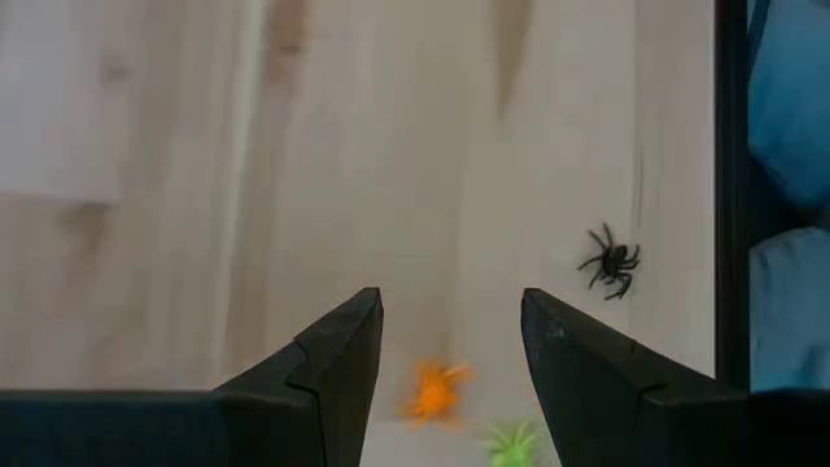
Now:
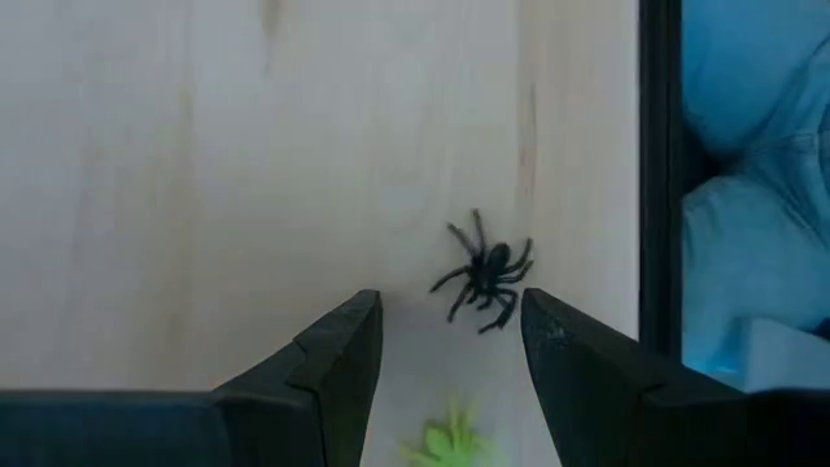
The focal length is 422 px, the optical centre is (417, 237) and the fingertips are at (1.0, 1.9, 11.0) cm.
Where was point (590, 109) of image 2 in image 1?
[681, 165]
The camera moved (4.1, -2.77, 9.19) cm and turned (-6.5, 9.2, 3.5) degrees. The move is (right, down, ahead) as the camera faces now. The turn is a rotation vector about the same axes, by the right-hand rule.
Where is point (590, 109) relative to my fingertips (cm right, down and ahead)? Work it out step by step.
In image 1: (681, 165)
Lens distortion: small
With the camera's turn undone = (681, 165) rotated by (6.5, -9.2, -3.5) degrees = (594, 109)
Shift in x = 594 - 590 = 4 px, too small to triangulate
Depth: about 14.8 cm
Right of the camera = (x - centre x) * depth / focal length = (590 - 417) * 14.8 / 422 = 6.1 cm
Down from the camera = (y - centre y) * depth / focal length = (109 - 237) * 14.8 / 422 = -4.5 cm
From the fingertips = (right, down, depth) - fingertips = (6.1, -4.5, 14.8) - (1.0, 1.9, 11.0) = (5.1, -6.4, 3.8) cm
Would the fingertips close on that exact spot? no
